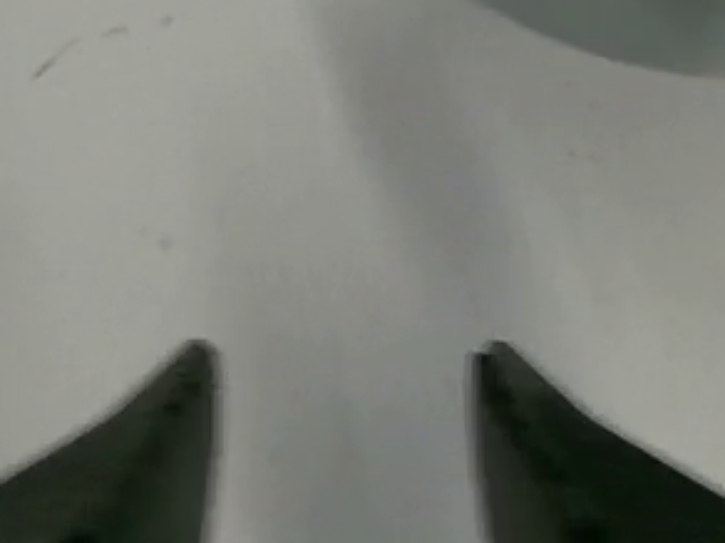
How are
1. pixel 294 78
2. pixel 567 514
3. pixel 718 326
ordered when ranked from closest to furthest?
1. pixel 567 514
2. pixel 718 326
3. pixel 294 78

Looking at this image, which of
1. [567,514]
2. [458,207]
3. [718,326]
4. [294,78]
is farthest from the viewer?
[294,78]

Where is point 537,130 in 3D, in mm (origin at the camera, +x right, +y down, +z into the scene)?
(58, -48, 325)

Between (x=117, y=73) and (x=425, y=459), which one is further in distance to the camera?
(x=117, y=73)

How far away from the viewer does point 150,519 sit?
10.1cm

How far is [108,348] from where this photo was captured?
0.339 meters

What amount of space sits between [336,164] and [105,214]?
88mm

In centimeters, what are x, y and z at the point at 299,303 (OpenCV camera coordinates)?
(-2.1, 1.0, 32.7)

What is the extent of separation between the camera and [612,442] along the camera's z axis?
101 millimetres

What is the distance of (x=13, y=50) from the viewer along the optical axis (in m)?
0.386

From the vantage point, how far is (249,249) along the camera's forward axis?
337mm

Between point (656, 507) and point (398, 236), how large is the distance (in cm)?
24.4

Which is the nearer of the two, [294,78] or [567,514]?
[567,514]

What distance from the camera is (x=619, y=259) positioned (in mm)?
307

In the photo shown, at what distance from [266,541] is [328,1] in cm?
19.2

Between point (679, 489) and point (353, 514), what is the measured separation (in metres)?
0.224

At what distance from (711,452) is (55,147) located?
25.3 cm

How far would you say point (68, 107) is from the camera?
372mm

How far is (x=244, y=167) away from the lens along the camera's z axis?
347mm

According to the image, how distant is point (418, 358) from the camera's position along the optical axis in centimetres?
31.3

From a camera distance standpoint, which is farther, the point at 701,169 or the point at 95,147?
the point at 95,147

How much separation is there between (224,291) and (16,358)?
0.262ft

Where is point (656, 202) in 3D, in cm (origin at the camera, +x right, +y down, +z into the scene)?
(9.3, -2.2, 30.9)
